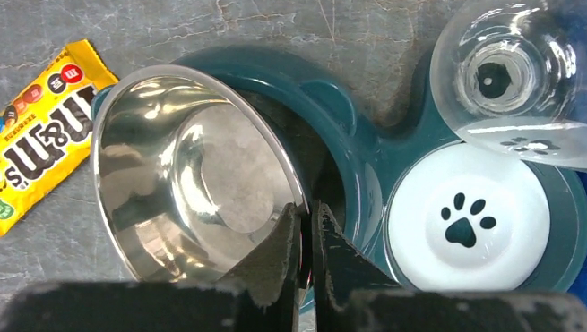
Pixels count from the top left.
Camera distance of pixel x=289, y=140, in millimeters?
176 millimeters
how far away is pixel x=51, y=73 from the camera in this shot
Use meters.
0.243 meters
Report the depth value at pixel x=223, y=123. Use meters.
0.170 meters
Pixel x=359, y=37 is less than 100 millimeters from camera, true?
no
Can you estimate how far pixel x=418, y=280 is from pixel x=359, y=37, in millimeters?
147 millimeters
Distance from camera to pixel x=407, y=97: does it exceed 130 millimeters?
yes
